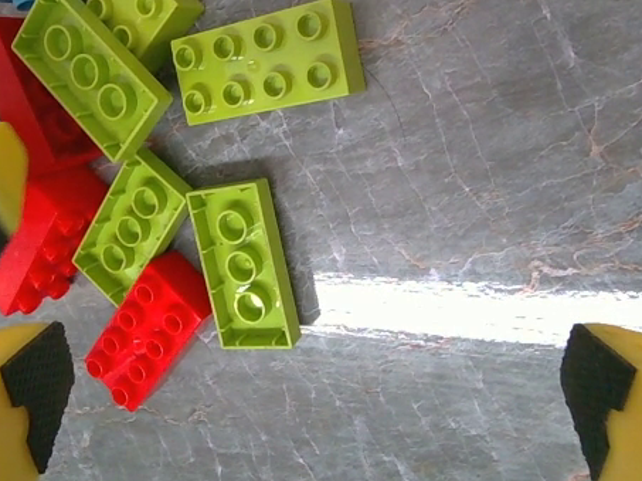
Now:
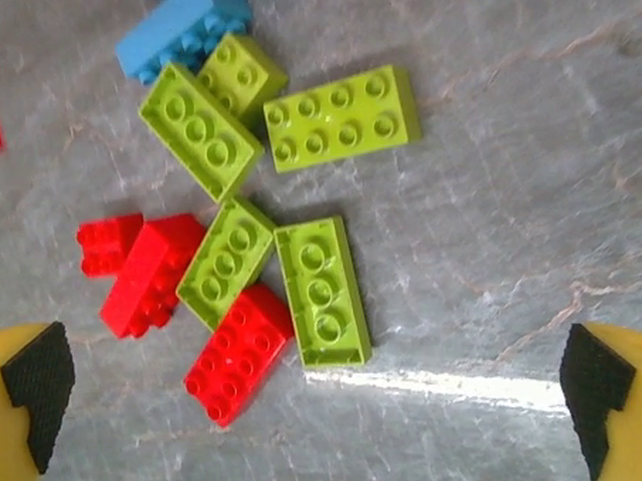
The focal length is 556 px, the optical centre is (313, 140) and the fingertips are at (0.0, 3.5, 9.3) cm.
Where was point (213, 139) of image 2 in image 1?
[107, 83]
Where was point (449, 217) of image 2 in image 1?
[394, 183]
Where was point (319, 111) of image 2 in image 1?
[240, 53]
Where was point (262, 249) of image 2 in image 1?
[173, 214]
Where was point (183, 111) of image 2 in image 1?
[69, 46]
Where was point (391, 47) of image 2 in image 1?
out of view
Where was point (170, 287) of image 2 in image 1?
[65, 256]
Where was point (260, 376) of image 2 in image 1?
[172, 357]
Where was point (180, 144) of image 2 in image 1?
[66, 87]
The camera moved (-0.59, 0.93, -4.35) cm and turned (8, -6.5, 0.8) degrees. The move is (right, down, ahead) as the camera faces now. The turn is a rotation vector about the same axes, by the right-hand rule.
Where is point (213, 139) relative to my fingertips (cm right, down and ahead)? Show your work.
In image 1: (107, 83)
Lens distortion: small
Without the rotation = (107, 83) rotated by (-8, 6.5, -0.8) degrees = (177, 164)
Shift in x = 177 − 213 = -36 px
Pixels from centre = 177 − 313 = -136 px
Depth = (focal length × move right − pixels from centre × move ahead) ÷ shift = (556 × (-0.59) − (-136) × (-4.35)) ÷ (-36) = (-328.04 − 591.6) ÷ (-36) = -919.64 ÷ (-36) = 25.5 cm
Right of the camera = (x − centre x) × depth ÷ focal length = (213 − 313) × 25.5 ÷ 556 = -4.6 cm
Down from the camera = (y − centre y) × depth ÷ focal length = (139 − 140) × 25.5 ÷ 556 = 0.0 cm
Offset = (right, down, depth) − fingertips = (-4.6, 0.0, 25.5) − (0.0, 3.5, 9.3) = (-4.6, -3.5, 16.2) cm
Between the fingers? no
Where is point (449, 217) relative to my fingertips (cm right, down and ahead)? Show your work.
In image 1: (394, 183)
Lens distortion: small
Without the rotation = (394, 183) rotated by (-8, 6.5, -0.8) degrees = (464, 263)
Shift in y = 263 − 217 = 46 px
Pixels from centre = 263 − 140 = 123 px
Depth = (focal length × move down − pixels from centre × move ahead) ÷ shift = (556 × 0.93 − 123 × (-4.35)) ÷ 46 = (517.08 − (-535.05)) ÷ 46 = 1052.13 ÷ 46 = 22.9 cm
Right of the camera = (x − centre x) × depth ÷ focal length = (449 − 313) × 22.9 ÷ 556 = 5.6 cm
Down from the camera = (y − centre y) × depth ÷ focal length = (217 − 140) × 22.9 ÷ 556 = 3.2 cm
Offset = (right, down, depth) − fingertips = (5.6, 3.2, 22.9) − (0.0, 3.5, 9.3) = (5.6, -0.3, 13.6) cm
Between the fingers? no
